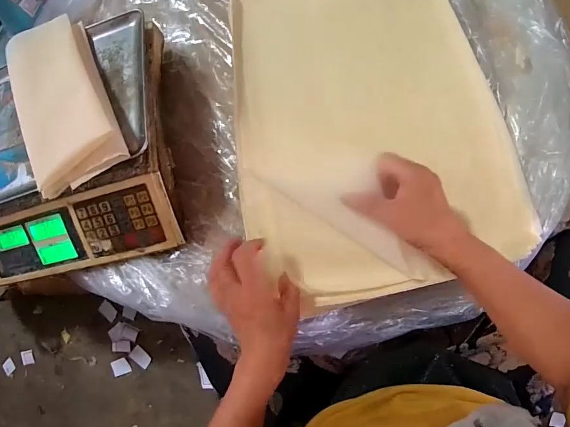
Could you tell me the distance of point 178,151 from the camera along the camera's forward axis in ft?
1.757

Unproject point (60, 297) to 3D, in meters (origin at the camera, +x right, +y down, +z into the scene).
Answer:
(-0.615, 0.237, 0.938)

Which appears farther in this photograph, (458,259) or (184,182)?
(184,182)

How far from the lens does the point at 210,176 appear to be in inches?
20.44

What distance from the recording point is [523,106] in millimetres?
482

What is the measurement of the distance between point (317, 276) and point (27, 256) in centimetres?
39.6

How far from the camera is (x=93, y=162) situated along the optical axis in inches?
15.01

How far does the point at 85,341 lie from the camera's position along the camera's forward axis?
0.923 meters

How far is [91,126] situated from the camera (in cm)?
37.2

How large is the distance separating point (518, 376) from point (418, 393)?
0.183 meters

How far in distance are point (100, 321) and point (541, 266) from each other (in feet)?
3.212

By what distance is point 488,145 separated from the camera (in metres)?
0.433

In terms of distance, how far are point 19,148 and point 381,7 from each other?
549 millimetres

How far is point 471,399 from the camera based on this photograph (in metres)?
0.353

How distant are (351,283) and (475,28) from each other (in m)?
0.440

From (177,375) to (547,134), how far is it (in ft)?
3.054

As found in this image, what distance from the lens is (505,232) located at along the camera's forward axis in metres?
0.410

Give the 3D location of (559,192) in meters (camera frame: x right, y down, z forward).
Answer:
(0.362, -0.021, 0.437)

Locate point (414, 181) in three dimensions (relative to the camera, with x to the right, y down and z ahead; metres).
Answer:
(0.120, -0.029, 0.356)
